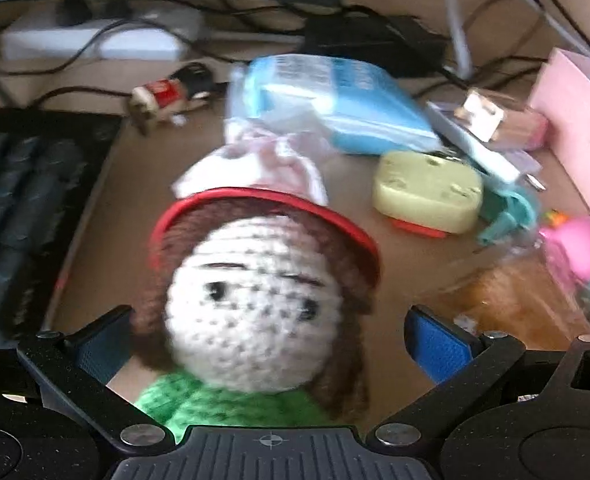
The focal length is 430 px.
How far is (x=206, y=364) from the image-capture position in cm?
11.7

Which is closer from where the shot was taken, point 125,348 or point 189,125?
point 125,348

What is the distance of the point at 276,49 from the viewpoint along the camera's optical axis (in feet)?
1.140

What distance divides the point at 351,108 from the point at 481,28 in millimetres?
220

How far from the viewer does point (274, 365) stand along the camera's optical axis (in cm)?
11.7

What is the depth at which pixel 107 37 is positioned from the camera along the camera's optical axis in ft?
1.037

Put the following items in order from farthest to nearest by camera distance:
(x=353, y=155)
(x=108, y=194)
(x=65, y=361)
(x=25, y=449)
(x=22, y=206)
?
(x=353, y=155)
(x=108, y=194)
(x=22, y=206)
(x=65, y=361)
(x=25, y=449)

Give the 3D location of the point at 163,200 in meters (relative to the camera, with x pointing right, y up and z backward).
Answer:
(-0.070, 0.021, -0.226)

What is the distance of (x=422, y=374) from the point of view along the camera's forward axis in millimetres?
178

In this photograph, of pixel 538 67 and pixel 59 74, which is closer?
pixel 59 74

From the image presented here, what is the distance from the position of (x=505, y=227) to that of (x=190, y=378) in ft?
0.616

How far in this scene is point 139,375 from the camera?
15.8 centimetres

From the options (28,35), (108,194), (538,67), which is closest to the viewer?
(108,194)

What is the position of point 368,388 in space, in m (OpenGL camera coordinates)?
(0.031, -0.061, -0.171)

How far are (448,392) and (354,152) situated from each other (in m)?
0.196

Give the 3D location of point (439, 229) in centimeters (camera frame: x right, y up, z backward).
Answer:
(7.8, 0.5, -22.6)

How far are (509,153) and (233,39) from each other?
24.6cm

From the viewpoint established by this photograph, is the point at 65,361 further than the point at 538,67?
No

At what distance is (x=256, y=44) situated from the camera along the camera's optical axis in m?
0.350

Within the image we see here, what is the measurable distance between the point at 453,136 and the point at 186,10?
0.246m

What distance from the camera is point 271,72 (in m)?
0.247

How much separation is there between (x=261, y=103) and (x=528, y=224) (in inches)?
6.56

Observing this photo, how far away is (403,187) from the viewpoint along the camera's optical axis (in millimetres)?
223
